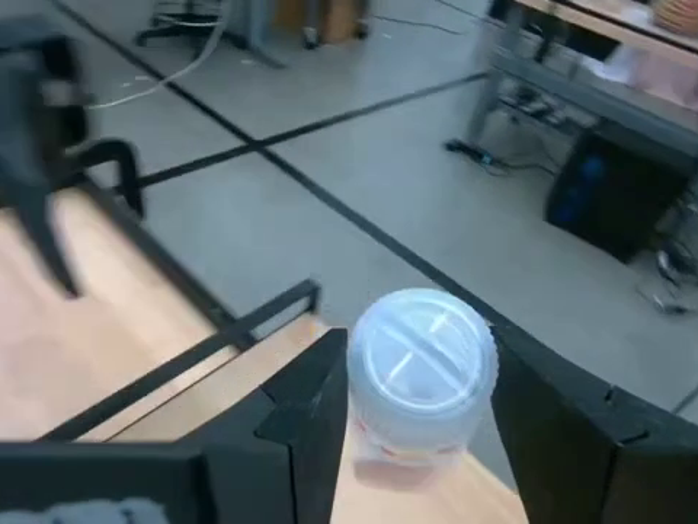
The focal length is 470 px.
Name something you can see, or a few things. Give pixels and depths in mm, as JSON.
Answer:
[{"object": "white cap", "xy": [420, 363], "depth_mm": 95}]

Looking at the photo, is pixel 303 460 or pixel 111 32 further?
pixel 111 32

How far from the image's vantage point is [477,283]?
1.870 metres

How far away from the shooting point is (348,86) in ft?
9.857

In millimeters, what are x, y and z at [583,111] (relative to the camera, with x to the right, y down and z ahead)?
(1124, -720, 2199)

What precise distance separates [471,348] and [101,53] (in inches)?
130.87

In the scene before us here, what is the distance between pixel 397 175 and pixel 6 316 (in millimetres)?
2022

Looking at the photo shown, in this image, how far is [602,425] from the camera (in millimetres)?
60

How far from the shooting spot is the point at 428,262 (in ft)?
6.266

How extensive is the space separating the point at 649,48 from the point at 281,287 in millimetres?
1772

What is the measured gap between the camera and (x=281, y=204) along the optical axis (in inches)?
80.20

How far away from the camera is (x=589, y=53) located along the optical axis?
2.322m

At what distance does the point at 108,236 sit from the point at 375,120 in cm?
234.5

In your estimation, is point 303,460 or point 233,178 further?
point 233,178

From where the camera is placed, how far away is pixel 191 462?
0.035 m

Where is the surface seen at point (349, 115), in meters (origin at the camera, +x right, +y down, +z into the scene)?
(0.006, -0.840, 2.719)

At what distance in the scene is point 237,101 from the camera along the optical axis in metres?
2.635

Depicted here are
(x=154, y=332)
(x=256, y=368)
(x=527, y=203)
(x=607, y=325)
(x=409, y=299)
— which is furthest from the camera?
(x=527, y=203)
